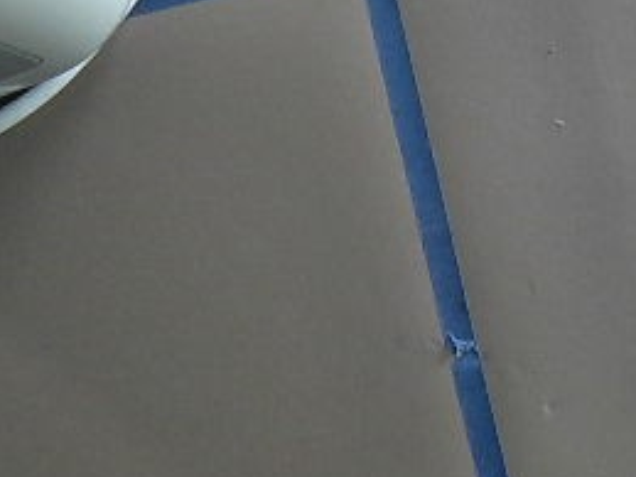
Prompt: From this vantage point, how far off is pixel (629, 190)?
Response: Roughly 36.1 centimeters.

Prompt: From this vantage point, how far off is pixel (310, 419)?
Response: Roughly 37.0 centimeters.

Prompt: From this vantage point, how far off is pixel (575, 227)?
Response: Roughly 36.3 centimeters.

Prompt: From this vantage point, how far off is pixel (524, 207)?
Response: Roughly 36.4 centimeters.

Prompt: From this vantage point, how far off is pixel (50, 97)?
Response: Roughly 36.9 centimeters.

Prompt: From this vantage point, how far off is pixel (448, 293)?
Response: Roughly 36.7 centimeters.

